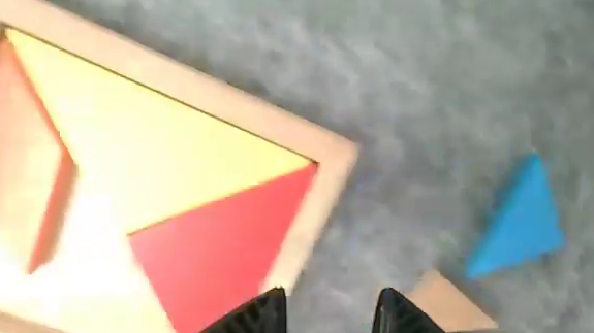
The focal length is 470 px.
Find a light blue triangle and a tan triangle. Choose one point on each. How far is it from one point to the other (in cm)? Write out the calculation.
Light blue triangle: at (517, 223), depth ≈ 16.4 cm
Tan triangle: at (447, 305), depth ≈ 17.8 cm
Offset in the image plane ≈ 3.7 cm
Depth offset = 17.8 − 16.4 = 1.4 cm
Straight-line distance = √(offset in the image plane² + depth offset²) = √(3.7² + 1.4²) = 4.0 cm
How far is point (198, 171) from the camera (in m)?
0.155
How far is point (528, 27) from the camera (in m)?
0.150
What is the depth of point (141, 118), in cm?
15.0
